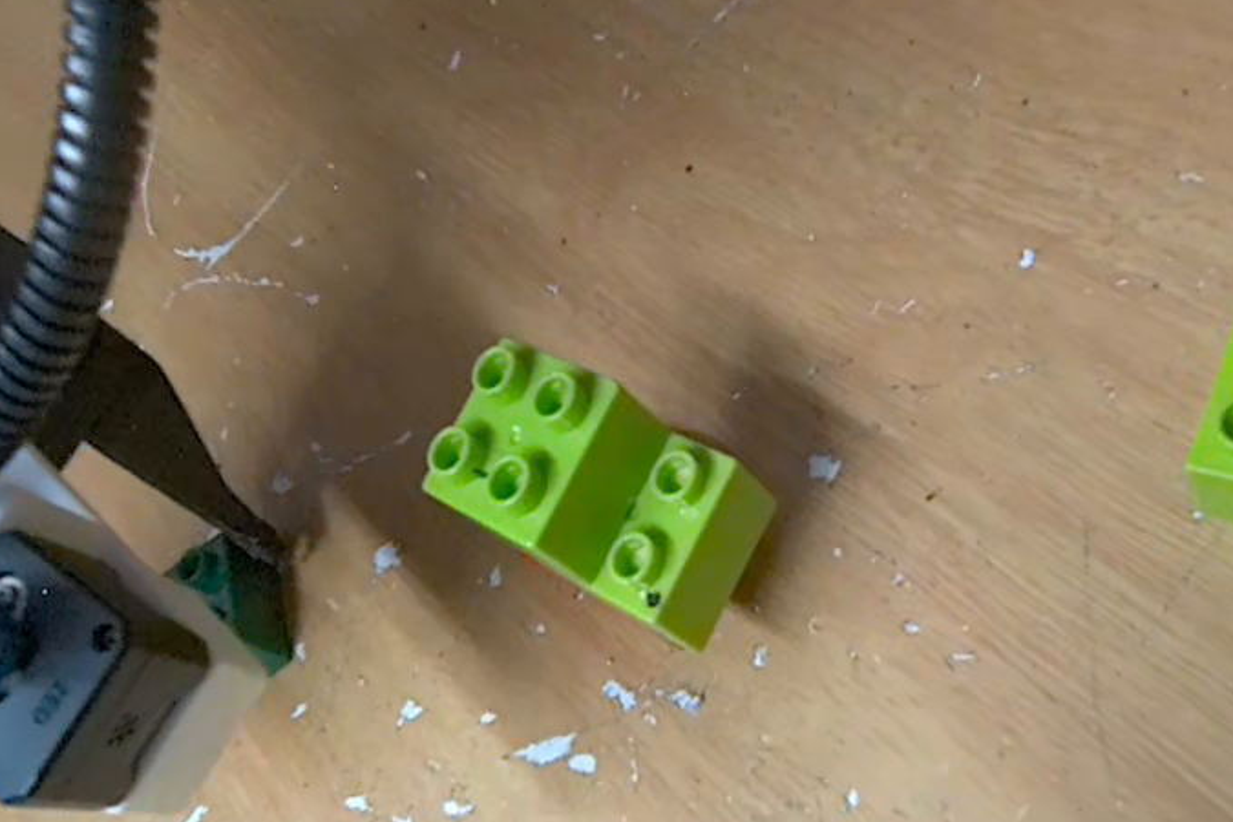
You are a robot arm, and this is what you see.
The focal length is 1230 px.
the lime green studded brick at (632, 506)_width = 3.2cm
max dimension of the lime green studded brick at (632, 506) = 5.9cm
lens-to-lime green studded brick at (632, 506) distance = 22.6cm
